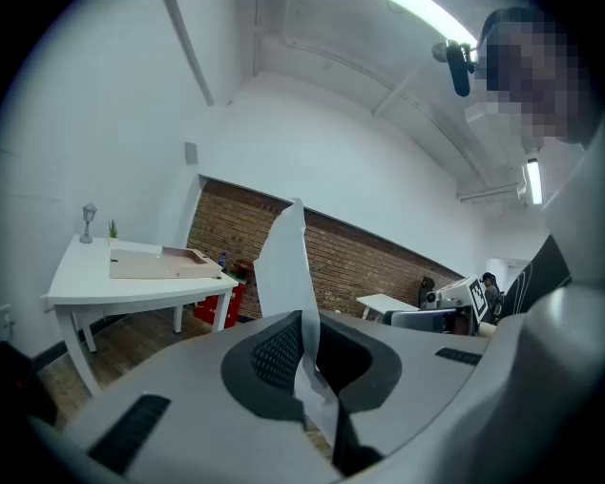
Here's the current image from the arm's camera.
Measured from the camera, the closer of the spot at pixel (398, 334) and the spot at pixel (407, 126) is the spot at pixel (398, 334).
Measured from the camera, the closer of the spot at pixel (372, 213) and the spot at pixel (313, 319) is the spot at pixel (313, 319).
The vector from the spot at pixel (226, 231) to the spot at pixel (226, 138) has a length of ninety-three centimetres.
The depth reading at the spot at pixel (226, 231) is one hundred thirty-four centimetres.
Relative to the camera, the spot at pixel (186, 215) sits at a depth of one hundred sixteen centimetres.
